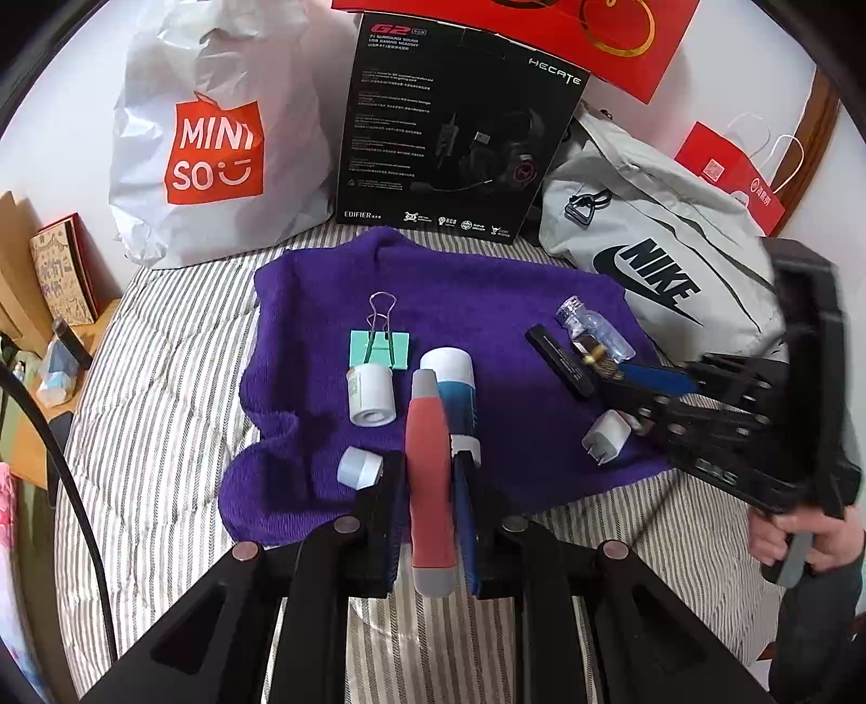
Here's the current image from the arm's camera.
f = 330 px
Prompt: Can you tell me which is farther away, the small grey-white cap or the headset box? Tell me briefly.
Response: the headset box

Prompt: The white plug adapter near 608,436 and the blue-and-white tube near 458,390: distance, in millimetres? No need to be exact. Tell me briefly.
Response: Around 121 millimetres.

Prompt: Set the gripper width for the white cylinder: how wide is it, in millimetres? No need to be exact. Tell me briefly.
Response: Something like 28 millimetres.

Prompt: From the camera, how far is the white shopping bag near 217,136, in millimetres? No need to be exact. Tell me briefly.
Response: About 150 millimetres.

